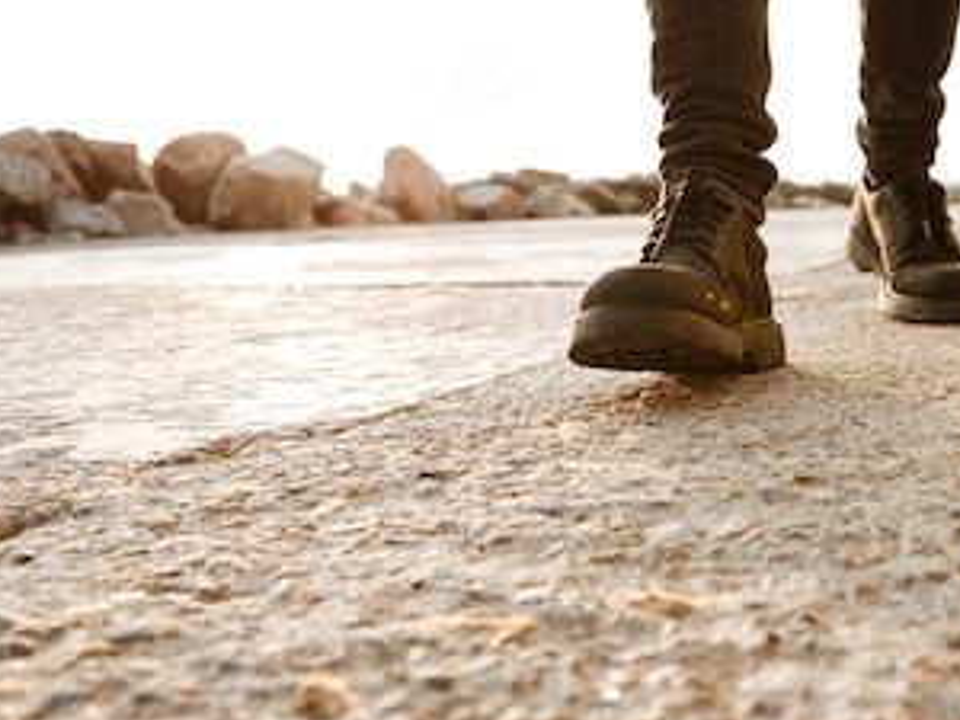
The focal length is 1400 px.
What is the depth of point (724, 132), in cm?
99.4
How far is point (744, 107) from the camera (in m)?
1.005
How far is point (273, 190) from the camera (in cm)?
640.7
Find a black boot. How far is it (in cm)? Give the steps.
Position in the image: (686, 292)
Opposite edges: (609, 369), (760, 212)
Size in the image = √((760 - 609)² + (369 - 212)²) = 218 px
Actual size ≈ 14.2 cm
Depth = focal length × actual size / size in the image = 1400 × 14.2 / 218 = 91.2 cm
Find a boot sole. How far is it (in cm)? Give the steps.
Position in the image: (673, 344)
Opposite edges: (574, 337), (785, 350)
Size in the image = √((785 - 574)² + (350 - 337)²) = 211 px
Actual size ≈ 13.1 cm
Depth = focal length × actual size / size in the image = 1400 × 13.1 / 211 = 86.9 cm
